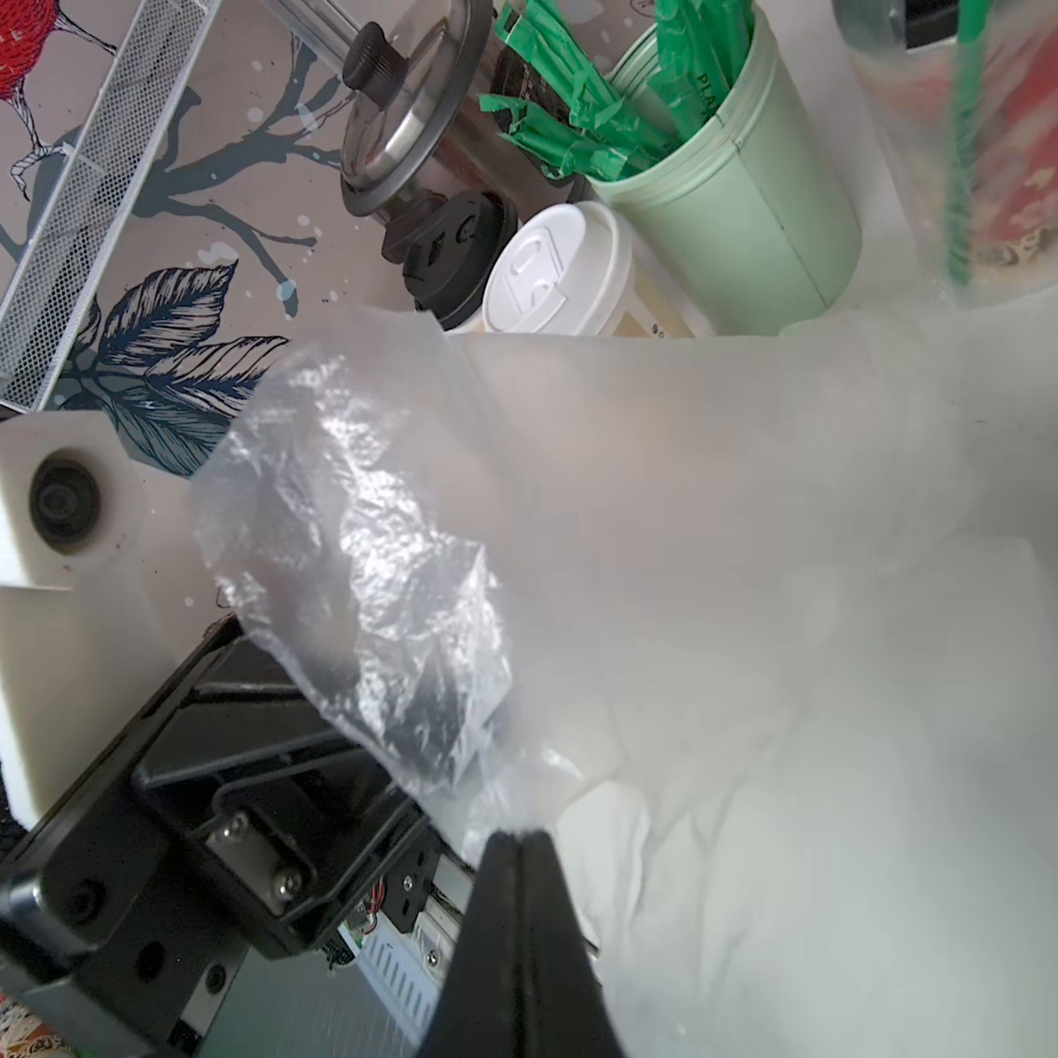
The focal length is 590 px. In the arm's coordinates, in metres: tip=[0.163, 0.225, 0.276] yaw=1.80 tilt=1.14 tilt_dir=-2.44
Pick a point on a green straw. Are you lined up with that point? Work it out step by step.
Green straw: pixel (966, 137)
Where the gripper would land if it went straight down: (939, 861)
Offset right in the picture ≈ 0.099 m
Offset up in the picture ≈ 0.220 m
Picture right, in the arm's axes = (cos(yaw), sin(yaw)) = (cos(1.80), sin(1.80)) = (-0.227, 0.974)
Picture up, in the arm's axes = (-sin(yaw), cos(yaw)) = (-0.974, -0.227)
Move = offset right × picture right + offset up × picture up = 0.099 × (-0.227, 0.974) + 0.220 × (-0.974, -0.227) = (-0.237, 0.046) m
New position = tip + move = (0.163, 0.225) + (-0.237, 0.046) = (-0.074, 0.271) m
Length of the move = √((-0.237)² + 0.046²) = 0.241 m
Lined up (within 0.02 m)? 0.241 ≥ 0.02, so no
